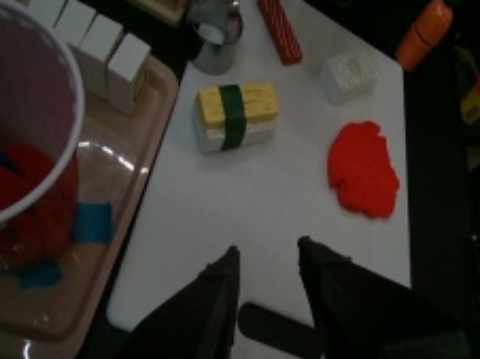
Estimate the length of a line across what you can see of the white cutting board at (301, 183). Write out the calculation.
Physical size ≈ 26.1 cm
Edges: (163, 137), (407, 219)
Size in pixels = √((407 - 163)² + (219 - 137)²) = 257 px
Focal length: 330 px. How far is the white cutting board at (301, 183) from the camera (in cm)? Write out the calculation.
Distance = focal length × physical size / size in pixels = 330 × 26.1 / 257 = 33.5 cm
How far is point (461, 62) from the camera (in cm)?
94.3
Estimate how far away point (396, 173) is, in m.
0.38
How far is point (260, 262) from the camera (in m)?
0.28
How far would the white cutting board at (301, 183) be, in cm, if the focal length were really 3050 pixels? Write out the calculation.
Distance = focal length × physical size / size in pixels = 3050 × 26.1 / 257 = 309.7 cm
